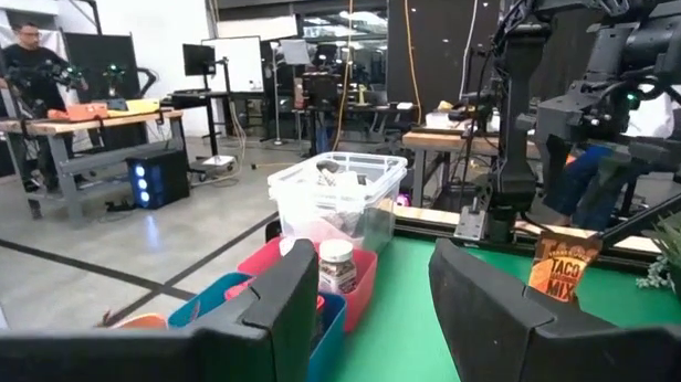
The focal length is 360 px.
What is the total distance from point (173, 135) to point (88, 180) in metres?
0.84

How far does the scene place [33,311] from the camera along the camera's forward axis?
6.059 ft

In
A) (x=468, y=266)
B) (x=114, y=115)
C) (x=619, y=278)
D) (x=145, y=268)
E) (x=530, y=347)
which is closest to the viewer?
(x=530, y=347)

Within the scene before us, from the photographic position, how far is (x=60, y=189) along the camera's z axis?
304.4 cm

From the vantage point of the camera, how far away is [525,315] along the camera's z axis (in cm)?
6.1

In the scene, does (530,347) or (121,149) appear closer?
(530,347)

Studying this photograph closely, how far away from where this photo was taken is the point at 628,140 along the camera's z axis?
0.39 meters

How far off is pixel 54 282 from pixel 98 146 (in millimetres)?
1566

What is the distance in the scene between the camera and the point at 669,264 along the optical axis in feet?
1.77

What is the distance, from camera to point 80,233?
9.024 ft

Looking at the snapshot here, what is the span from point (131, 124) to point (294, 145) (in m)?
2.38

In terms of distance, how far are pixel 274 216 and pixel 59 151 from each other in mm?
1731

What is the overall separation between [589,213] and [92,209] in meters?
3.79

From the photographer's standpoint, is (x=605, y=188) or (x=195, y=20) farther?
(x=195, y=20)

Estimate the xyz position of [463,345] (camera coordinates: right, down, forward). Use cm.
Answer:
(2.8, 3.5, 8.1)

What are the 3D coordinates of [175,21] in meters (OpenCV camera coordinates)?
(-2.168, -2.228, 4.690)

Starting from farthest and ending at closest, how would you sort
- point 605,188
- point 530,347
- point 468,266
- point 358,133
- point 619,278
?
point 358,133 → point 619,278 → point 605,188 → point 468,266 → point 530,347

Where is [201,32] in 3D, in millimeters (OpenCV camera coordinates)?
(-1954, -2236, 5042)

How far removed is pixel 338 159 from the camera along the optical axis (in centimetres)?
78.1

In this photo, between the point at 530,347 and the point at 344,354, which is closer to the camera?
the point at 530,347

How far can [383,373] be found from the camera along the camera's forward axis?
0.42 meters

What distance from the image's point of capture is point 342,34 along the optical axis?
467.2cm

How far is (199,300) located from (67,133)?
3.18 meters
